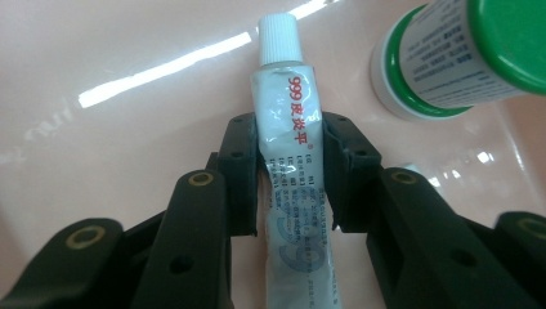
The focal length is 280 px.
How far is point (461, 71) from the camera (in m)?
0.069
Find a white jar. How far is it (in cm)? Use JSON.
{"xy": [451, 58], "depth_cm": 6.8}
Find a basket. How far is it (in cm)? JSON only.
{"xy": [129, 83], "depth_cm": 10.8}
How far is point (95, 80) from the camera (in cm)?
10.8
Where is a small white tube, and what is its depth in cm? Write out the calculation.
Location: (292, 193)
Edges: (264, 163), (321, 160)
Size in pixels = sqrt((321 - 264)^2 + (163 - 160)^2) = 57 px
Physical size: about 2.0 cm
Depth = focal length * physical size / size in pixels = 280 * 2.0 / 57 = 9.8 cm
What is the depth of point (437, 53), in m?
0.072
